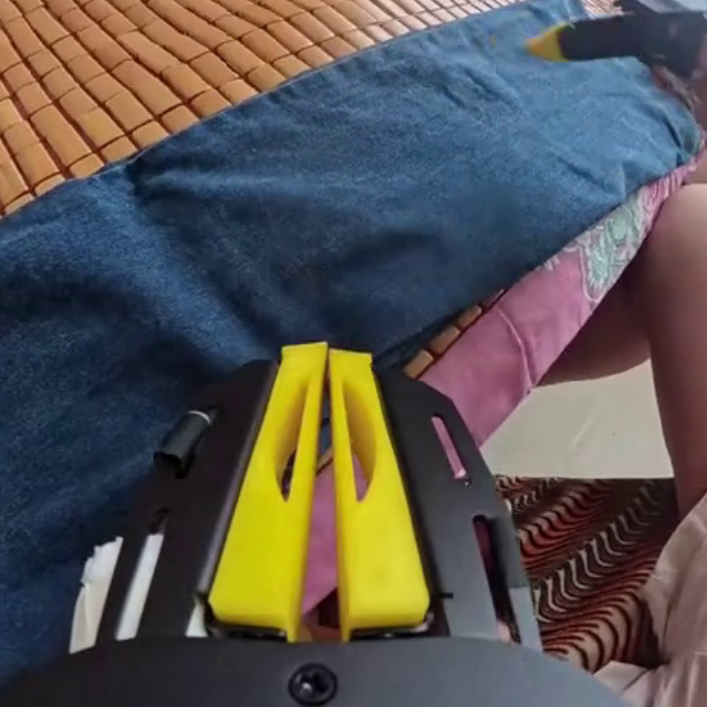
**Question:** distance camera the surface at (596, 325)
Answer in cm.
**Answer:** ~52.2 cm

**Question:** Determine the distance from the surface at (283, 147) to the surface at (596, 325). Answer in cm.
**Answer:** ~45.8 cm

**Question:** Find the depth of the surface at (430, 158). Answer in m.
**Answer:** ~0.290 m

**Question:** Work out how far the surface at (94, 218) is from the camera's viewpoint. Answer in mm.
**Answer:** ~212 mm

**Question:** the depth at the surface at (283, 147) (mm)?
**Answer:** ~266 mm

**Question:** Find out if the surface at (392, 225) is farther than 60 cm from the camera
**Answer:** no

